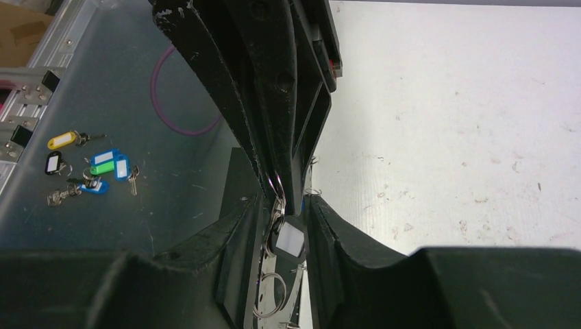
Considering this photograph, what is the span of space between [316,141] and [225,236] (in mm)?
107

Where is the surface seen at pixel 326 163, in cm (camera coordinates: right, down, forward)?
(6.1, -0.1, 47.9)

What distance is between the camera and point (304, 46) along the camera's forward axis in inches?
5.73

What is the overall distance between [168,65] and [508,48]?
64.9cm

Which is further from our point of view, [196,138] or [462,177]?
[196,138]

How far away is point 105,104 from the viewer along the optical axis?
1.799 feet

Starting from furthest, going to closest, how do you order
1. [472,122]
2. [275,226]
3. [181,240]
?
[472,122], [181,240], [275,226]

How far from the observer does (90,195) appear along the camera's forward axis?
477 millimetres

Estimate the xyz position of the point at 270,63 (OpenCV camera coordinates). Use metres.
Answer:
(-0.008, -0.044, 0.129)

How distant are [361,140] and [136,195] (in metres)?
0.375

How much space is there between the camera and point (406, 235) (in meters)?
0.427

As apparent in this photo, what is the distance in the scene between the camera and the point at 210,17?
12.2cm

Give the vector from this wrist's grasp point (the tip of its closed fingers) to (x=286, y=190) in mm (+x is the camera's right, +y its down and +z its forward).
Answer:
(2, -4, 11)

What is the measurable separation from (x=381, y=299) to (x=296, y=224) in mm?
127

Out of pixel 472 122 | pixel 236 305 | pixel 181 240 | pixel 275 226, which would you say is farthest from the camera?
pixel 472 122

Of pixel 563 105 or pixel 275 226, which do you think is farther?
pixel 563 105

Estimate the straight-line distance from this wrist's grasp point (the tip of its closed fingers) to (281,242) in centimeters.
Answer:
2.4

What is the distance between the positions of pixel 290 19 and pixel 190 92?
1.560ft

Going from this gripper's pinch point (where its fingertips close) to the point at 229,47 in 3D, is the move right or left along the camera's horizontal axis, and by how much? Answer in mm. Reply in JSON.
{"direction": "left", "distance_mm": 24}

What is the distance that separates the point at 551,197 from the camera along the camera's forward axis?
0.438 metres

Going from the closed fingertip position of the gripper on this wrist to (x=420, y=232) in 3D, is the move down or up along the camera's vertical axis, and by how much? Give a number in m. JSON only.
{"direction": "down", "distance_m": 0.080}

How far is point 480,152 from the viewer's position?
472 millimetres

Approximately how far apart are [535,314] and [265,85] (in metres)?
0.124

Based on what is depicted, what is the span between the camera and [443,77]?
1.754 feet

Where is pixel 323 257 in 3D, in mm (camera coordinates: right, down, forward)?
(10, 26, 83)

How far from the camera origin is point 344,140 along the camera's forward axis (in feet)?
1.622

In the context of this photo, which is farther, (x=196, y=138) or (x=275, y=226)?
(x=196, y=138)
